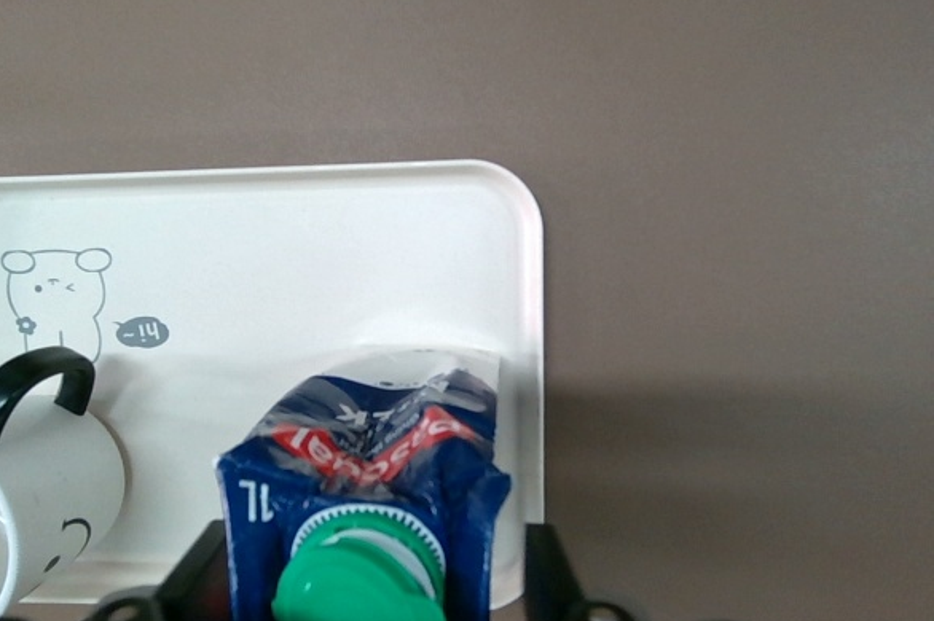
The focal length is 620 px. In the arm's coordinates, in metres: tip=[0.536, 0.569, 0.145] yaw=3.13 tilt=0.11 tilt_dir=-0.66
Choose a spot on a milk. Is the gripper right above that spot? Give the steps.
Milk: pixel (367, 538)
Spot straight below the gripper: (387, 549)
Error right in the image: about 0.004 m
Error up in the image: about 0.022 m
Image right, in the arm's axes = (cos(yaw), sin(yaw)) = (cos(3.13), sin(3.13)) = (-1.000, 0.012)
Image up, in the arm's axes = (-sin(yaw), cos(yaw)) = (-0.012, -1.000)
Move = error right * image right + error up * image up = 0.004 * (-1.000, 0.012) + 0.022 * (-0.012, -1.000) = (-0.004, -0.022) m
Target = tip + move = (0.536, 0.569) + (-0.004, -0.022) = (0.532, 0.547) m
Length of the move = sqrt((-0.004)^2 + (-0.022)^2) = 0.022 m
Lined up (within 0.02 m)? 0.022 >= 0.02, so no
